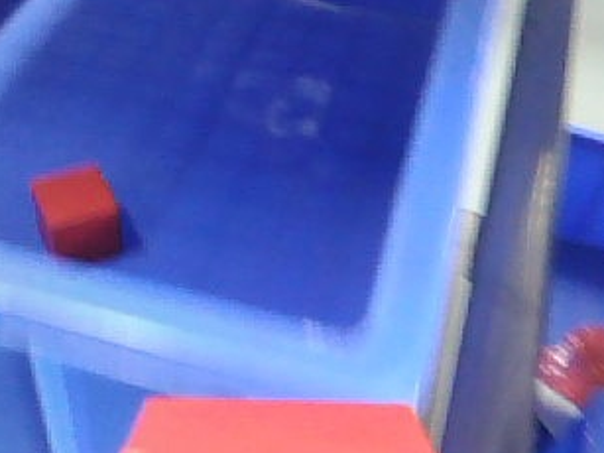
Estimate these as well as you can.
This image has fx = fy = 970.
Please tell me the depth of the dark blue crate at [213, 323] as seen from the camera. 0.263m
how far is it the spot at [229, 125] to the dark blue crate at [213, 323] 0.351m
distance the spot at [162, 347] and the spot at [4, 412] 0.096m
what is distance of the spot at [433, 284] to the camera 0.277m
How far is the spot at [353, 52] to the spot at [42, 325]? 0.438m
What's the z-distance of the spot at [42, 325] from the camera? 0.269m
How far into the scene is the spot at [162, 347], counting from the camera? 0.261m
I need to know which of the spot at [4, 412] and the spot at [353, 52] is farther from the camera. the spot at [353, 52]
